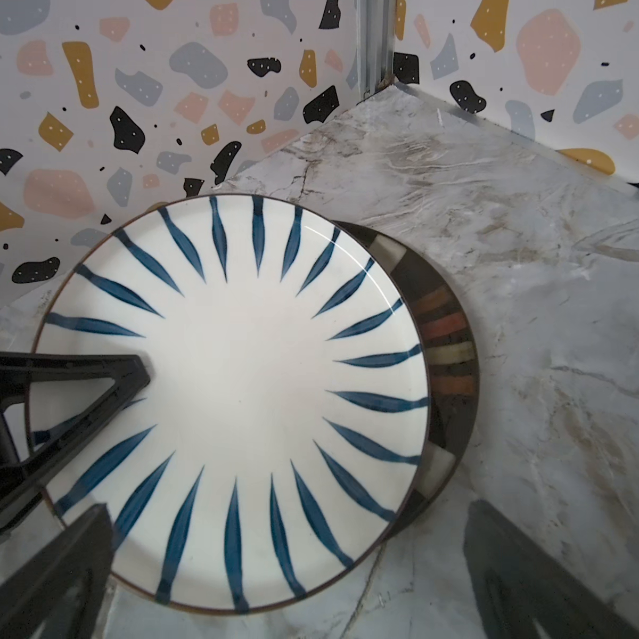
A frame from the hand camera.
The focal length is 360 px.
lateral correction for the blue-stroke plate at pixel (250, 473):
Left.
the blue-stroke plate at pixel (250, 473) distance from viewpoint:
18.0 centimetres.
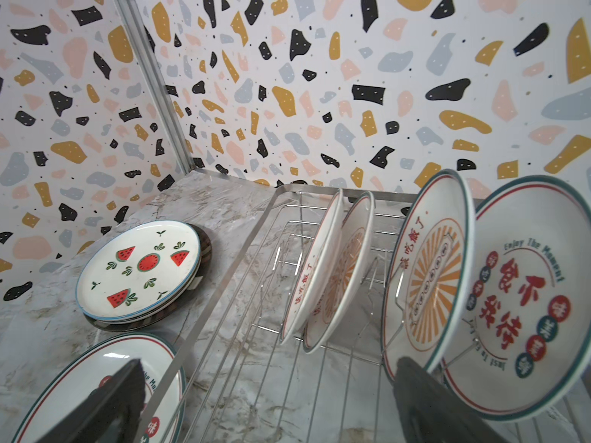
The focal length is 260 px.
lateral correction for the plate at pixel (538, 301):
Right.
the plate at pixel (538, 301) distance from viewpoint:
20.0 centimetres.
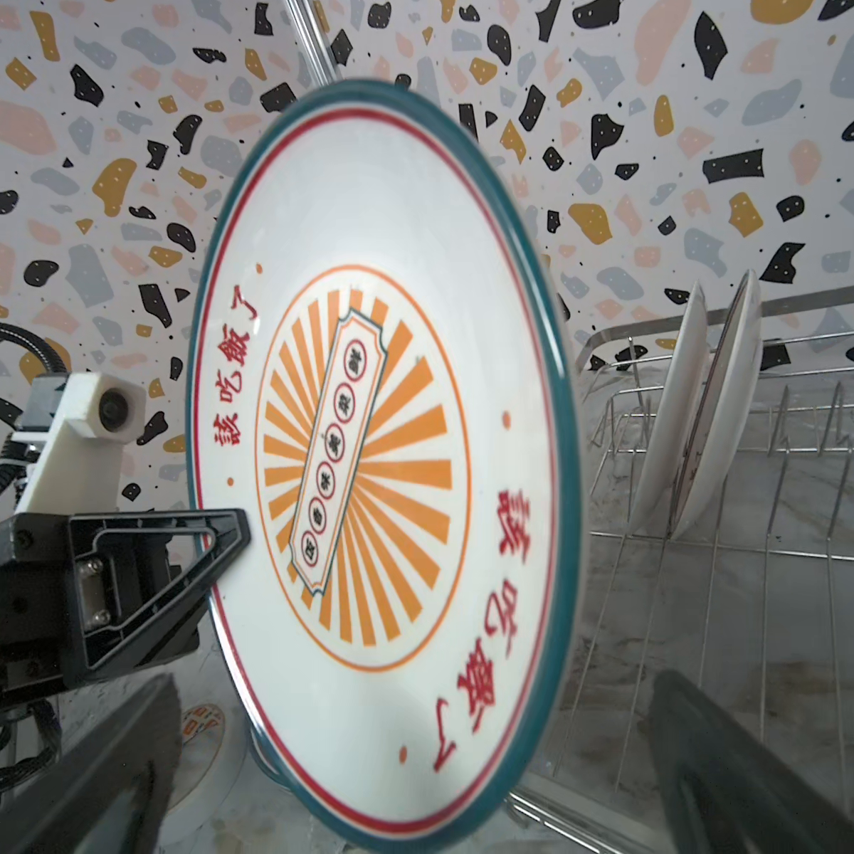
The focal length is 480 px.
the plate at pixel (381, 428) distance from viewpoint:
14.1 centimetres.
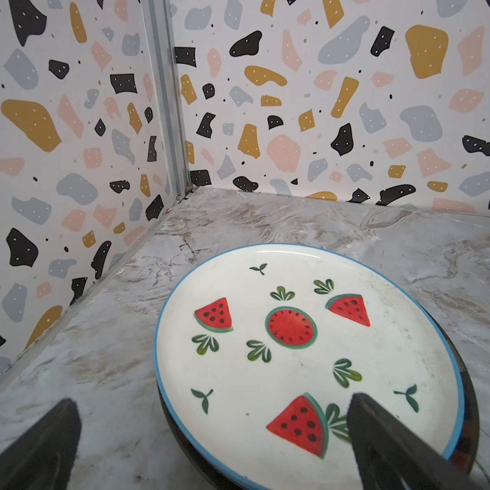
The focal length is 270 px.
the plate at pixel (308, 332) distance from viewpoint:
21.7 centimetres.
